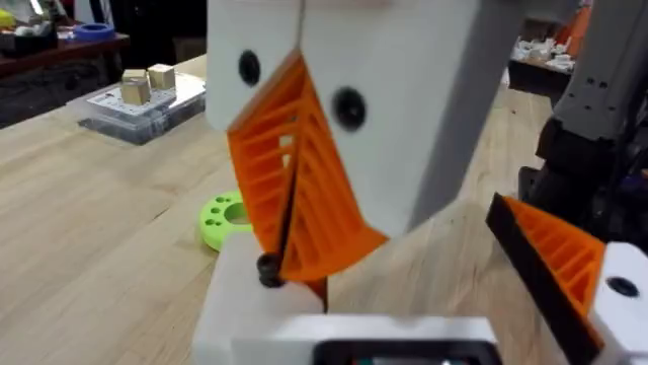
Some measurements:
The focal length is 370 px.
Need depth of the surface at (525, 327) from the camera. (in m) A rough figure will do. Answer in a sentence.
Along the camera's viewing axis, the surface at (525, 327) is 0.34 m out.
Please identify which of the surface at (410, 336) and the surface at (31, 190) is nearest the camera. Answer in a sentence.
Of the surface at (410, 336) and the surface at (31, 190), the lower depth value goes to the surface at (410, 336).
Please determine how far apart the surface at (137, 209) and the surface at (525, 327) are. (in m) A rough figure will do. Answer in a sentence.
The vector from the surface at (137, 209) to the surface at (525, 327) has a length of 0.41 m.
